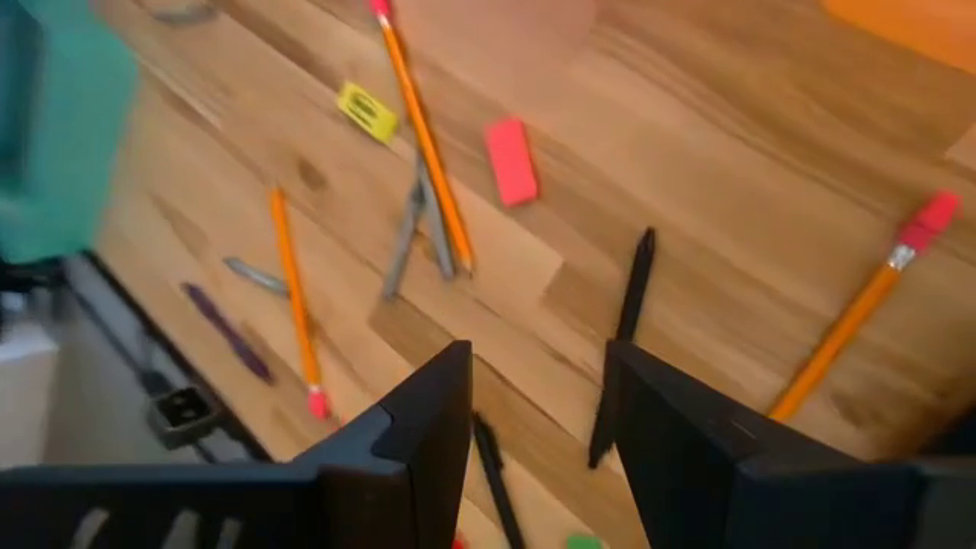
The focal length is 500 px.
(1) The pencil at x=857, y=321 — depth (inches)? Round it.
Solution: The depth is 9 in.
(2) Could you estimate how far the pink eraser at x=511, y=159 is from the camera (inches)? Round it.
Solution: Roughly 12 in from the viewpoint.
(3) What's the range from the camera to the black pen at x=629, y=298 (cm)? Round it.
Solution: 27 cm or so.
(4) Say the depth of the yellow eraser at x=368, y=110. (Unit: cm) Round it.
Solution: Depth: 34 cm.
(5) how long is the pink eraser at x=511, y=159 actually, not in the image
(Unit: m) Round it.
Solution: I'd put the pink eraser at x=511, y=159 at 0.05 m.
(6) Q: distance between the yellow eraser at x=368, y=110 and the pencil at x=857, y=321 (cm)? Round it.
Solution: Just about 31 cm.
